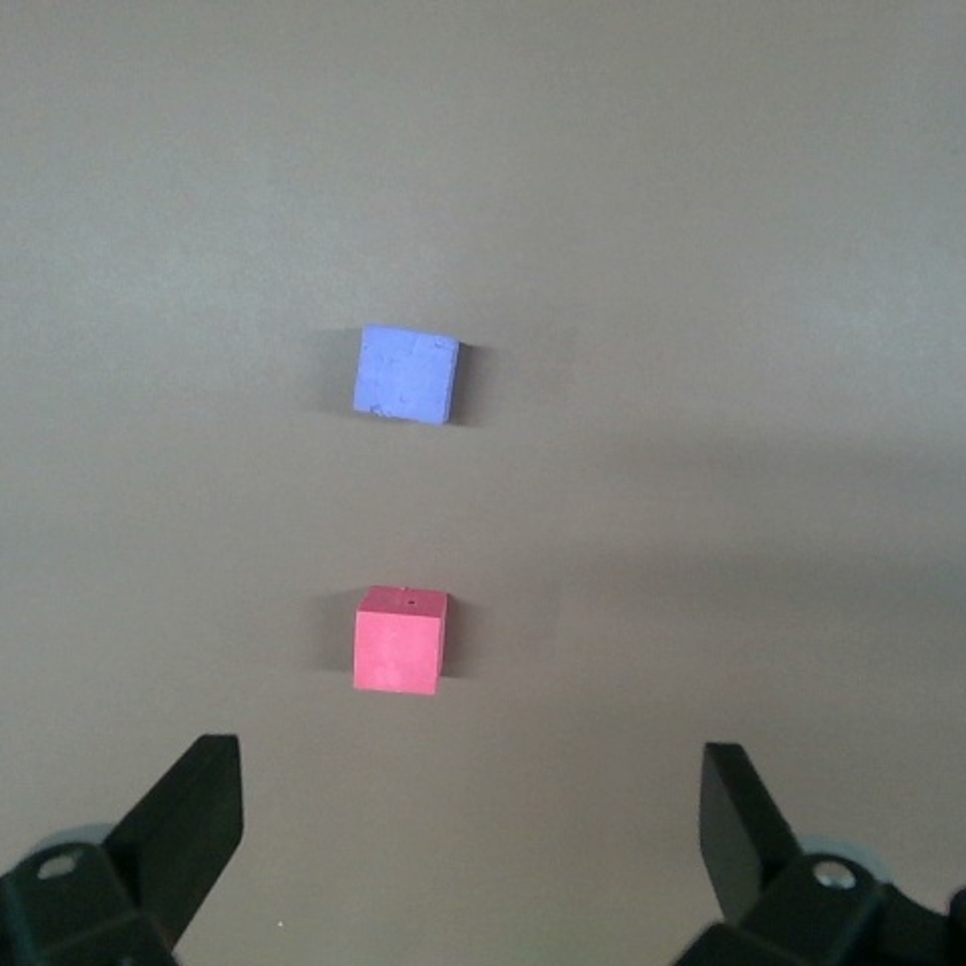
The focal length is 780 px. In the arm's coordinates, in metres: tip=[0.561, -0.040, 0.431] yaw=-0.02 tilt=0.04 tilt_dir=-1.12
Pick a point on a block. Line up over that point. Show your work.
Block: at (405, 377)
Spot straight below the gripper: (497, 501)
Error right in the image ≈ -0.059 m
Error up in the image ≈ 0.094 m
Image right, in the arm's axes = (cos(yaw), sin(yaw)) = (cos(-0.02), sin(-0.02)) = (1.000, -0.020)
Image up, in the arm's axes = (-sin(yaw), cos(yaw)) = (0.020, 1.000)
Move = error right × image right + error up × image up = -0.059 × (1.000, -0.020) + 0.094 × (0.020, 1.000) = (-0.057, 0.095) m
Target = tip + move = (0.561, -0.040) + (-0.057, 0.095) = (0.504, 0.055) m
Length of the move = √((-0.057)² + 0.095²) = 0.111 m
Lined up before the move (within 0.02 m)? 0.111 ≥ 0.02, so no
